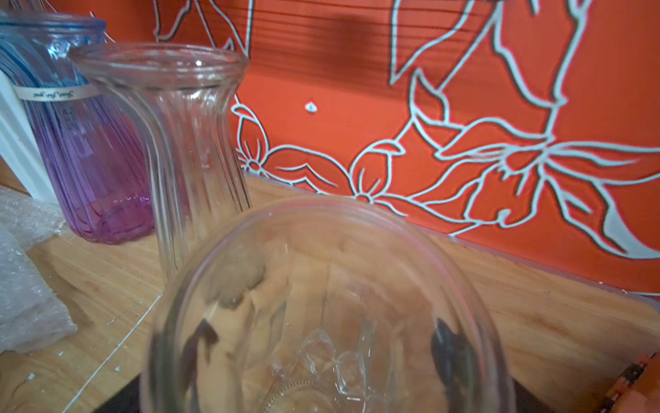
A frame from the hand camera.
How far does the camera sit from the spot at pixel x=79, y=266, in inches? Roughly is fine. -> About 11 in.
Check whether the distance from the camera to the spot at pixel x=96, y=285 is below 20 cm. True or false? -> False.
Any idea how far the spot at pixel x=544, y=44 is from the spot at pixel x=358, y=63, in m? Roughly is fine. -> About 0.21 m.
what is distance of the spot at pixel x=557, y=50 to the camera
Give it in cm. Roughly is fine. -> About 25 cm.
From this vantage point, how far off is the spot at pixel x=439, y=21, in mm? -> About 273 mm.
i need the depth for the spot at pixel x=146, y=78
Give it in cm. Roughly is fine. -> About 12 cm.
